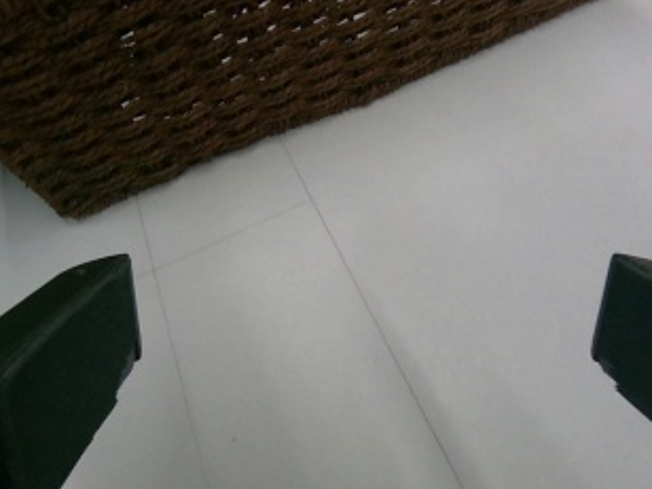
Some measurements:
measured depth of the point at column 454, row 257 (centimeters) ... 22
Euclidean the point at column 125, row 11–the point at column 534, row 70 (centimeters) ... 22
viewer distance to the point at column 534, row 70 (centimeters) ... 27
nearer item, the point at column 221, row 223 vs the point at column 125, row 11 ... point at column 125, row 11
